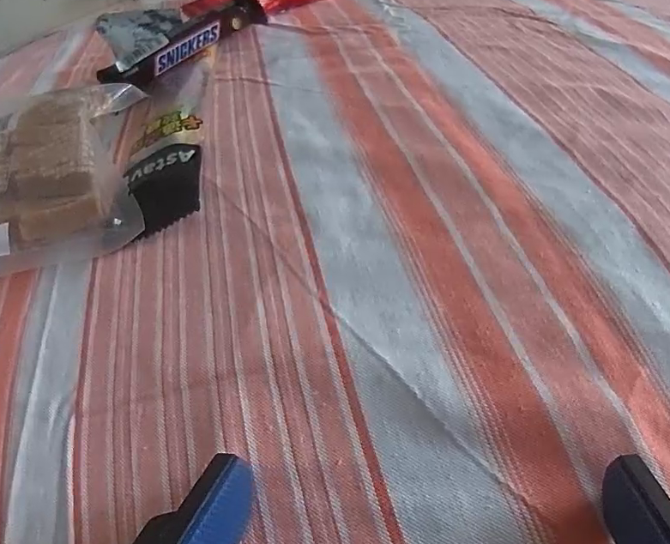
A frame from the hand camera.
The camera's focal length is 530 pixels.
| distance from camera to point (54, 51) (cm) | 42.2 |
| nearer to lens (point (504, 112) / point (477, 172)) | point (477, 172) |
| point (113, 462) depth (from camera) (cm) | 12.7 |
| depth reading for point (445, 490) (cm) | 11.0 |
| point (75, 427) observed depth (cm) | 13.6 |
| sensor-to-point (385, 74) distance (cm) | 25.8 |
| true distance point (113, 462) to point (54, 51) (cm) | 44.6 |
